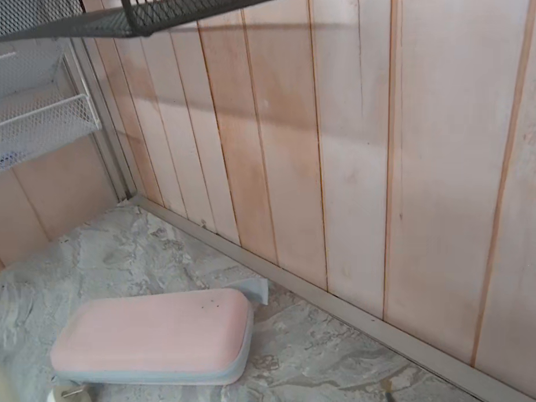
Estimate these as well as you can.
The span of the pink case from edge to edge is 0.072 meters.
